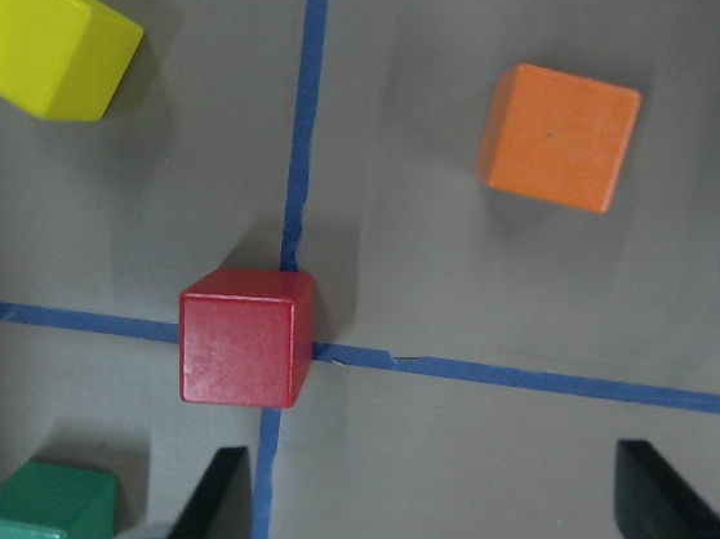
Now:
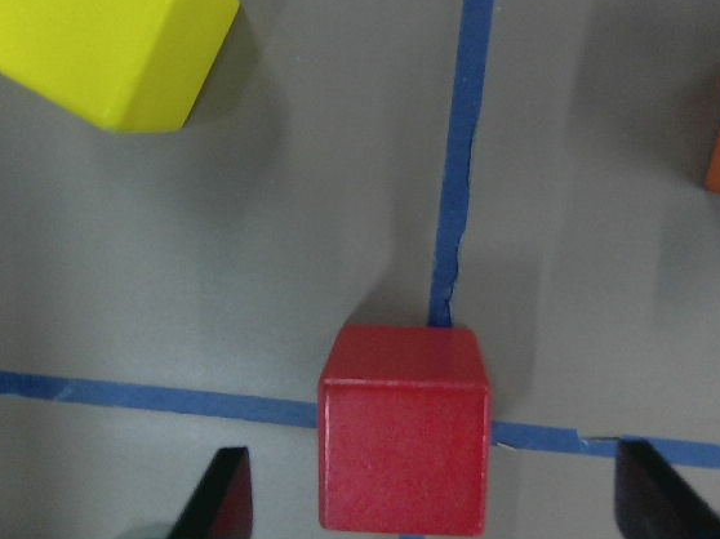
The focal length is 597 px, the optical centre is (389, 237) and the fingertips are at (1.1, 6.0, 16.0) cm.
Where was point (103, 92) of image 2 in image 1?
[35, 91]
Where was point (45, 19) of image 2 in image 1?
out of view
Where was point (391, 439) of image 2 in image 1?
[230, 336]
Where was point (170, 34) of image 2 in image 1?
[84, 54]
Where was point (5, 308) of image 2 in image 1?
out of view
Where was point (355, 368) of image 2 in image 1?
[209, 288]
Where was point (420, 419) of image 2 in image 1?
[250, 323]
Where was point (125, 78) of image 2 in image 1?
[50, 82]
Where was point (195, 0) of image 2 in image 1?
[102, 30]
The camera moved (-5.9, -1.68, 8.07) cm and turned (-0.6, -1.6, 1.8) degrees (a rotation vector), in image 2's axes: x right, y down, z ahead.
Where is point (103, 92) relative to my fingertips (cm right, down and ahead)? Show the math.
Match in image 1: (35, 91)
Lens distortion: small
Corrected for the turn = (35, 91) rotated by (0.6, 1.6, -1.8) degrees = (52, 98)
Disparity in x = 52 - 103 = -51 px
Pixels from centre = 52 - 389 = -337 px
Depth = (focal length * move right - pixels from centre * move ahead) / disparity = (597 * (-5.9) - (-337) * 8.07) / (-51) = (-3522.3 - (-2719.59)) / (-51) = -802.71 / (-51) = 15.7 cm
Right of the camera = (x - centre x) * depth / focal length = (103 - 389) * 15.7 / 597 = -7.5 cm
Down from the camera = (y - centre y) * depth / focal length = (92 - 237) * 15.7 / 597 = -3.8 cm
From the fingertips = (right, down, depth) - fingertips = (-7.5, -3.8, 15.7) - (1.1, 6.0, 16.0) = (-8.6, -9.8, -0.3) cm
Would closing now pinch that exact spot? no
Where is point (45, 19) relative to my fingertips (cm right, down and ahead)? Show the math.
Match in image 1: out of view, so can't triangulate
Depth by eye ~ 15.4 cm
Right of the camera = (x - centre x) * depth / focal length = (45 - 389) * 15.4 / 597 = -8.9 cm
Down from the camera = (y - centre y) * depth / focal length = (19 - 237) * 15.4 / 597 = -5.6 cm
From the fingertips = (right, down, depth) - fingertips = (-8.9, -5.6, 15.4) - (1.1, 6.0, 16.0) = (-10.0, -11.6, -0.6) cm
Would closing now pinch that exact spot? no
